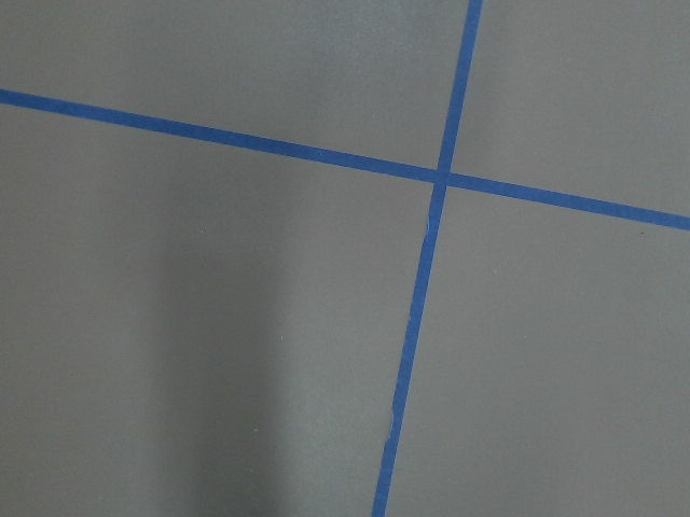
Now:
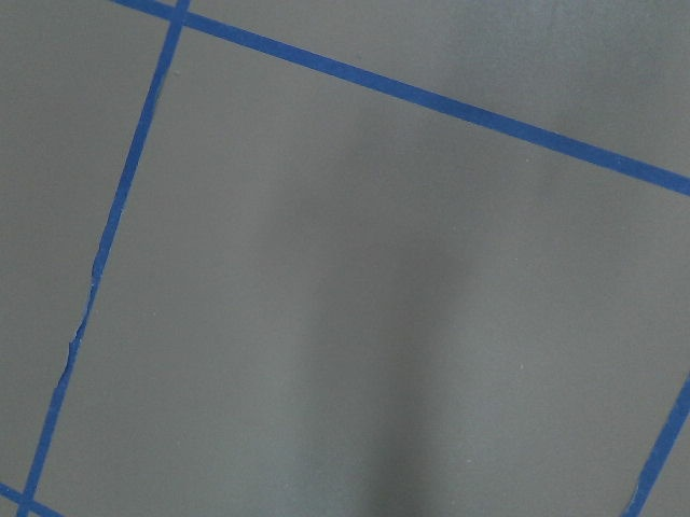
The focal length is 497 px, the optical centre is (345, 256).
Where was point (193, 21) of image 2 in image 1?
out of view
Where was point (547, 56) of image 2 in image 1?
[247, 76]
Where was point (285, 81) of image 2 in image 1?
[22, 125]
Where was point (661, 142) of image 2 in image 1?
[350, 134]
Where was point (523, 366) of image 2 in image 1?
[284, 338]
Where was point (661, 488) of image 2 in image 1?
[412, 412]
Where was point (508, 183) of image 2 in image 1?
[239, 186]
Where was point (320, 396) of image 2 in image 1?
[114, 408]
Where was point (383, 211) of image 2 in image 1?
[137, 228]
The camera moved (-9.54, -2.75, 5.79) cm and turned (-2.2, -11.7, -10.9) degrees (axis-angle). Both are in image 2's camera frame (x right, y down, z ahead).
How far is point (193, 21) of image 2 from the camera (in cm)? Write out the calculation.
In image 1: out of view, so can't triangulate
Depth by eye ≈ 35.3 cm
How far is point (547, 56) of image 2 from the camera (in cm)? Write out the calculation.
In image 1: (247, 76)
Lens distortion: small
Without the rotation = (247, 76) rotated by (2.2, 11.7, 10.9) degrees = (386, 51)
Shift in x = 386 - 547 = -161 px
Pixels from centre = 386 - 345 = 41 px
Depth = (focal length * move right - pixels from centre * move ahead) / shift = (497 * (-9.54) - 41 * 5.79) / (-161) = (-4741.38 - 237.39) / (-161) = -4978.77 / (-161) = 30.9 cm
